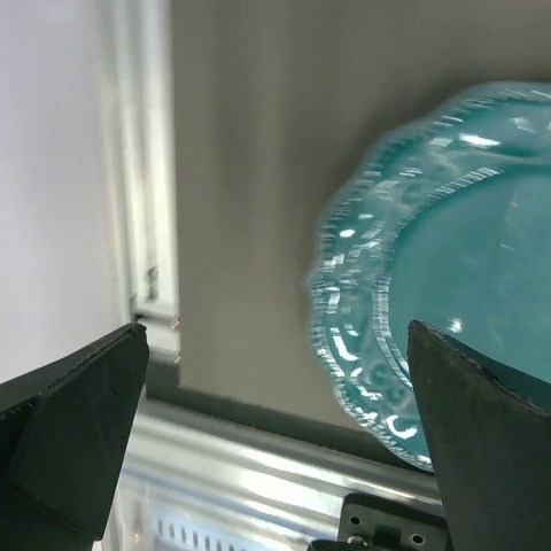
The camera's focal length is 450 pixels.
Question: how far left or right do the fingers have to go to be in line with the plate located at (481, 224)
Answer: 9.6 centimeters to the right

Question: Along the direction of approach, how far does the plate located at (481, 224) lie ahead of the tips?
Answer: 7.2 centimeters

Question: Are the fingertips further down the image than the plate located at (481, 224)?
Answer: yes

